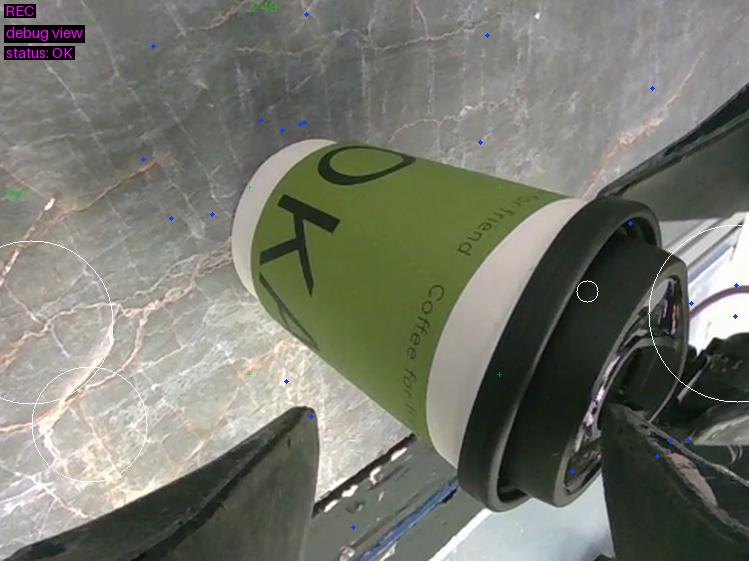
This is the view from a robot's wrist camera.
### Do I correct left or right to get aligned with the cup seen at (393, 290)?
Left

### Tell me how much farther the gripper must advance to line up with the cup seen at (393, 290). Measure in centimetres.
3cm

